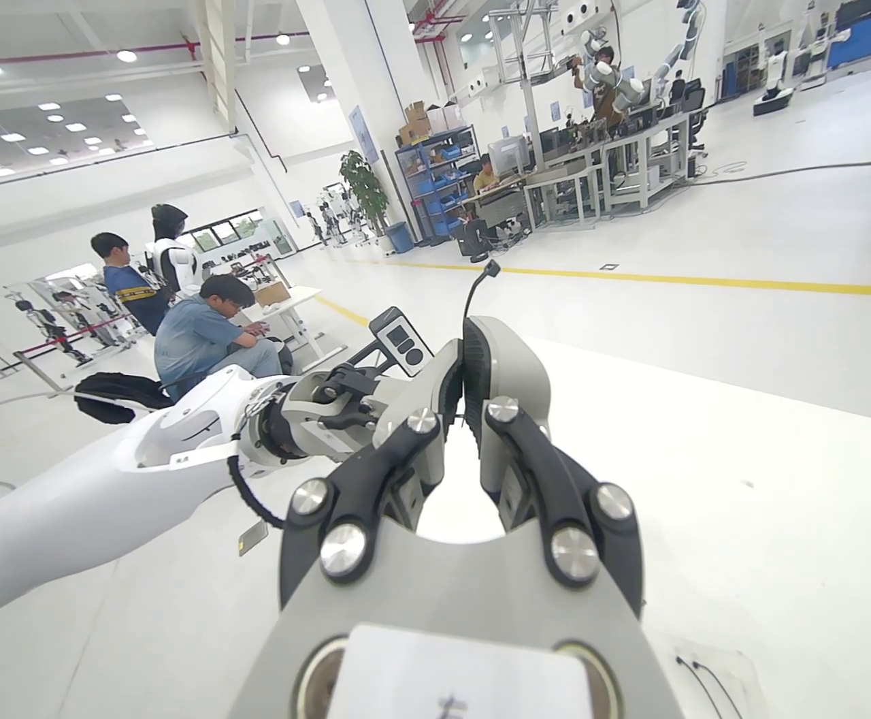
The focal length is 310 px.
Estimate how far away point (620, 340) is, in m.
1.794
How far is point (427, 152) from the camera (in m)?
4.694
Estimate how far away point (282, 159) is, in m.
6.157
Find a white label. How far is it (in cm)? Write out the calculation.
Location: (395, 673)
Endpoints: (340, 671), (584, 671)
Size in pixels = 584 - 340 = 244 px
Actual size ~ 3.5 cm
Depth = focal length * actual size / size in pixels = 310 * 3.5 / 244 = 4.4 cm
